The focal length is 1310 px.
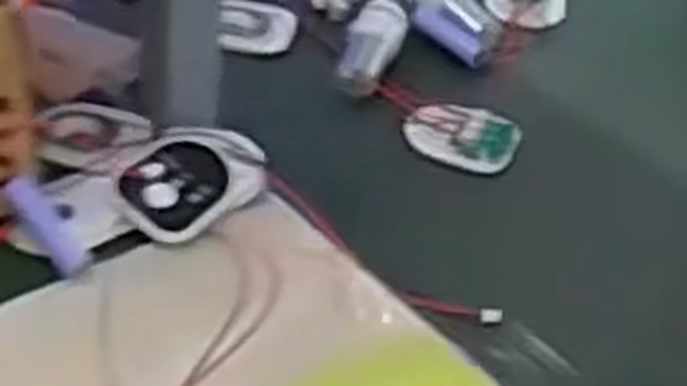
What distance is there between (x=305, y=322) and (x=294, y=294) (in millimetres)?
16

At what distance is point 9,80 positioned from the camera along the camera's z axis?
0.557 meters

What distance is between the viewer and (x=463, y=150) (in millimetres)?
701

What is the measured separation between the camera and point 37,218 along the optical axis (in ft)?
1.885

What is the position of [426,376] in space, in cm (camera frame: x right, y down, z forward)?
(3.5, 7.7, 55.3)

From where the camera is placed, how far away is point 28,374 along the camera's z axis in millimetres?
503

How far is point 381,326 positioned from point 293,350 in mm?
45

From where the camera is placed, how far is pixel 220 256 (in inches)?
22.81

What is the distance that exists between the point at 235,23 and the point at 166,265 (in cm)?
25.5

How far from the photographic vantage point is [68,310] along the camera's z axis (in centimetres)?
52.1

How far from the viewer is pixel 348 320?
57.3 cm

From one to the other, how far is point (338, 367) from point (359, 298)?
0.146ft

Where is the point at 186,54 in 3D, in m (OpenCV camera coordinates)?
(-0.075, -0.066, 0.626)

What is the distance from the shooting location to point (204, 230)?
0.591 metres

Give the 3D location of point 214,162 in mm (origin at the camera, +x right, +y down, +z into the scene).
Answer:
(-60, -14, 615)

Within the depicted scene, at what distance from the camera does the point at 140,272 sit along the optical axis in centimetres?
54.6
